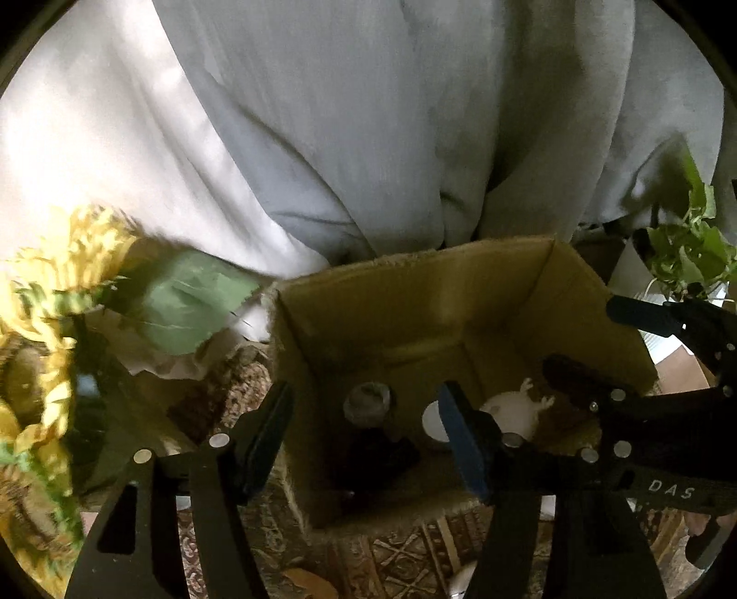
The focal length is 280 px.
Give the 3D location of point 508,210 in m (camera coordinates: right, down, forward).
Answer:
(0.123, -0.087, 0.208)

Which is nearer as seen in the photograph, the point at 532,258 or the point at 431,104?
the point at 431,104

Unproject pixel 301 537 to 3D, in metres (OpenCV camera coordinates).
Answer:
(-0.057, 0.202, 0.190)

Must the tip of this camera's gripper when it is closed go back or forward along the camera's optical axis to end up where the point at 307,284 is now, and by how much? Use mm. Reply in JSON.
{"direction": "forward", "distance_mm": 45}

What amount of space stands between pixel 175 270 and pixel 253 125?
12.8cm

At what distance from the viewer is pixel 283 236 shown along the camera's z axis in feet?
0.88

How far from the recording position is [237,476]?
63 millimetres

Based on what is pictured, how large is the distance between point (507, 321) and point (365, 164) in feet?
0.72

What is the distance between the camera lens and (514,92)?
0.14 metres

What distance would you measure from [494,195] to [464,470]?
215mm

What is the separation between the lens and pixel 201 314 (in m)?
0.16

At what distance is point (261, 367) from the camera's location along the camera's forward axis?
30.4cm

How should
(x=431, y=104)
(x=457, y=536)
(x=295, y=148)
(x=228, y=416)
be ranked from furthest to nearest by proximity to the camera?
(x=228, y=416)
(x=457, y=536)
(x=295, y=148)
(x=431, y=104)

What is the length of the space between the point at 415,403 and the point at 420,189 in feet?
0.62

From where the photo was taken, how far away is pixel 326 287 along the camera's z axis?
0.18m

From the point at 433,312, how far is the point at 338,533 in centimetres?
18.2

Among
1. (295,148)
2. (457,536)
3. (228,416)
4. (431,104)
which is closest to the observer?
(431,104)

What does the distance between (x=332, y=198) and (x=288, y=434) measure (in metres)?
0.20

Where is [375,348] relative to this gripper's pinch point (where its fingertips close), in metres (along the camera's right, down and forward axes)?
(0.010, -0.003, 0.121)

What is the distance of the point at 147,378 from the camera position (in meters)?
0.30

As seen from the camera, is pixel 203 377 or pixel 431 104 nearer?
pixel 431 104

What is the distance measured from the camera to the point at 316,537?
0.279ft

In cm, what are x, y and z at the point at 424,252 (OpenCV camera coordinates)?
(4.0, -4.1, 18.4)

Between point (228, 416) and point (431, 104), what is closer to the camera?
point (431, 104)

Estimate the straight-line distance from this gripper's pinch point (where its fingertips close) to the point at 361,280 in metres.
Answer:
0.08

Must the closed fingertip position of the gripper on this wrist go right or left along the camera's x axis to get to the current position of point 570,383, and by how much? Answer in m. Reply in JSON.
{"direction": "right", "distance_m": 0.094}

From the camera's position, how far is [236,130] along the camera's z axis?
0.18 meters
